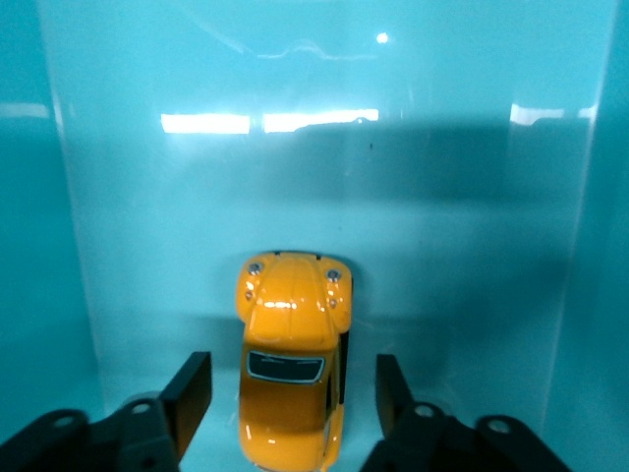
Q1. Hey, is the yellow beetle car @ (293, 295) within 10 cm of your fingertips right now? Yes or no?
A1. yes

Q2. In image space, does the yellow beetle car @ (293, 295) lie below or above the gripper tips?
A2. above

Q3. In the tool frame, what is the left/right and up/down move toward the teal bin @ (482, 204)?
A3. 7.9 cm right, then 7.8 cm up

